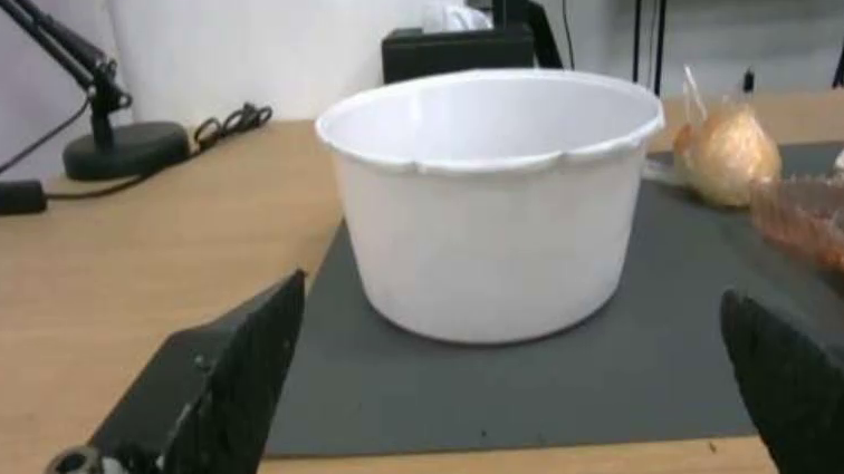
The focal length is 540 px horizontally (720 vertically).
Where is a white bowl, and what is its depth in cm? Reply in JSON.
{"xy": [489, 183], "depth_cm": 27.3}
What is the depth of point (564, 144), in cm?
44.0
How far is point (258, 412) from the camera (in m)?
0.104
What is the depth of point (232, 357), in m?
0.094
